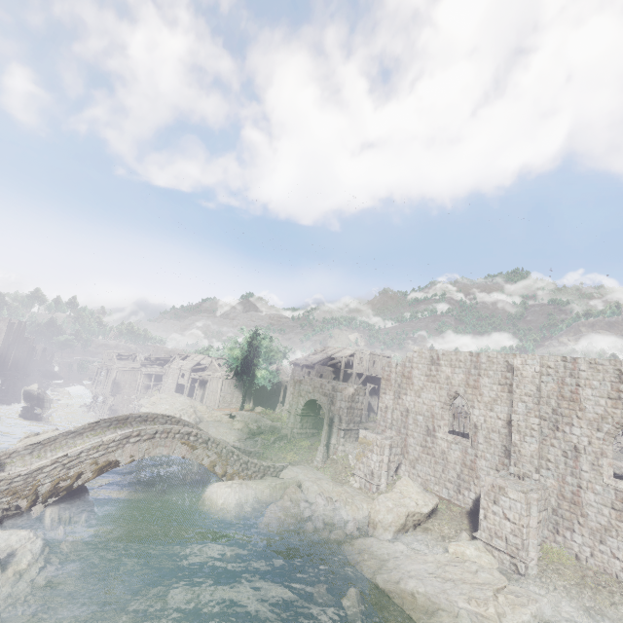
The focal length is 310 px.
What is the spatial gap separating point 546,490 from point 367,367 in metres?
25.0

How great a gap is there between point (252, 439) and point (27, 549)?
20264mm

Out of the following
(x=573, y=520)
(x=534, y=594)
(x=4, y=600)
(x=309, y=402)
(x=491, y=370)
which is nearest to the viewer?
(x=4, y=600)

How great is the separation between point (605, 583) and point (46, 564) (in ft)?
78.2

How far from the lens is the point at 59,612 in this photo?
1090 cm

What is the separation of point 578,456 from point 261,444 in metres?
24.2

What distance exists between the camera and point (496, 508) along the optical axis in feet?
51.0

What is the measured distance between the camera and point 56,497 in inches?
599

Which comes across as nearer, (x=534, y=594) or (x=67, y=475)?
(x=534, y=594)

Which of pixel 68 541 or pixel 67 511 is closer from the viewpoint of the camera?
pixel 68 541

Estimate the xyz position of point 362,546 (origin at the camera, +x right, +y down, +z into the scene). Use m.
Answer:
(2.62, 12.04, 15.95)

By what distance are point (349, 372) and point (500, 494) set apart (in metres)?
27.7

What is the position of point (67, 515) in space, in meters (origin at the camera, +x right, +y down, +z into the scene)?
(-12.27, 10.26, 15.67)

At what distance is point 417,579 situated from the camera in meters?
13.2

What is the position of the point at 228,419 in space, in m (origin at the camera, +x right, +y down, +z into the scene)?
(-10.04, 12.98, 37.59)

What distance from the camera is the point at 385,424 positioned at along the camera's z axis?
24.6 meters

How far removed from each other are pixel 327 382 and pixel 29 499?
70.2 feet

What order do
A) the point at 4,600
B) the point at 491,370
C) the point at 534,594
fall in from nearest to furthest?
1. the point at 4,600
2. the point at 534,594
3. the point at 491,370

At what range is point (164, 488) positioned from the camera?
21.0 m

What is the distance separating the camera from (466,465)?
19.8 meters

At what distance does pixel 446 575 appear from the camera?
13492mm

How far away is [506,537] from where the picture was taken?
1497cm
